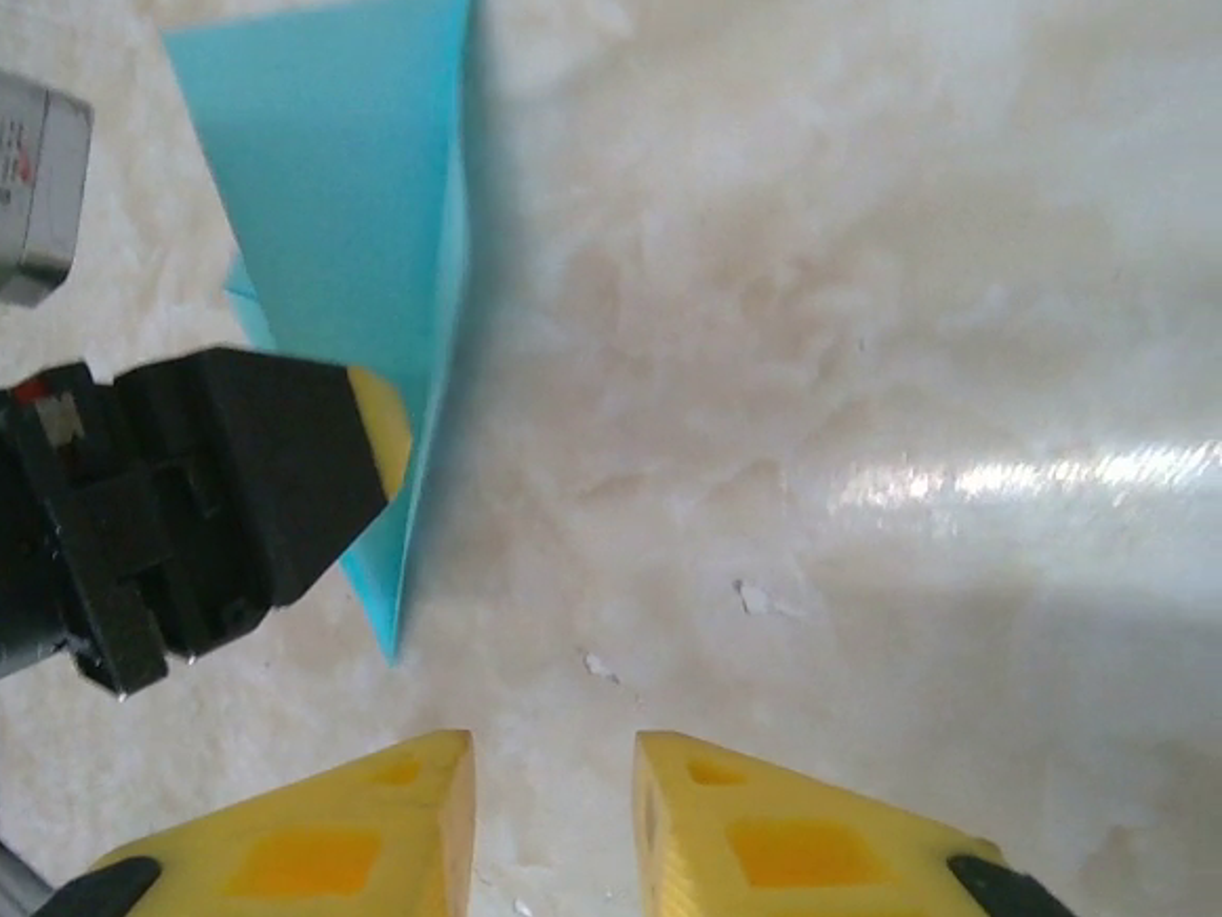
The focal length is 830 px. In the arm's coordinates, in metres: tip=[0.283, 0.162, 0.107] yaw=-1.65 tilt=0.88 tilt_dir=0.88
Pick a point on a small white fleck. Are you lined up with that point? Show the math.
Small white fleck: pixel (751, 596)
Going straight down, the gripper lands at: (896, 638)
Error right in the picture ≈ -0.031 m
Error up in the picture ≈ 0.005 m
Picture right, in the arm's axes = (cos(yaw), sin(yaw)) = (cos(-1.65), sin(-1.65)) = (-0.079, -0.997)
Picture up, in the arm's axes = (-sin(yaw), cos(yaw)) = (0.997, -0.079)
Move = error right × picture right + error up × picture up = -0.031 × (-0.079, -0.997) + 0.005 × (0.997, -0.079) = (0.007, 0.031) m
Goal = tip + move = (0.283, 0.162) + (0.007, 0.031) = (0.290, 0.193) m
Length of the move = √(0.007² + 0.031²) = 0.032 m
Lined up (within 0.02 m)? 0.032 ≥ 0.02, so no
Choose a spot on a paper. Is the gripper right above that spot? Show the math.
Paper: pixel (322, 108)
Going straight down, the gripper lands at: (896, 638)
Error right in the picture ≈ -0.155 m
Error up in the picture ≈ 0.141 m
Picture right, in the arm's axes = (cos(yaw), sin(yaw)) = (cos(-1.65), sin(-1.65)) = (-0.079, -0.997)
Picture up, in the arm's axes = (-sin(yaw), cos(yaw)) = (0.997, -0.079)
Move = error right × picture right + error up × picture up = -0.155 × (-0.079, -0.997) + 0.141 × (0.997, -0.079) = (0.153, 0.143) m
Goal = tip + move = (0.283, 0.162) + (0.153, 0.143) = (0.436, 0.305) m
Length of the move = √(0.153² + 0.143²) = 0.209 m
Lined up (within 0.02 m)? 0.209 ≥ 0.02, so no
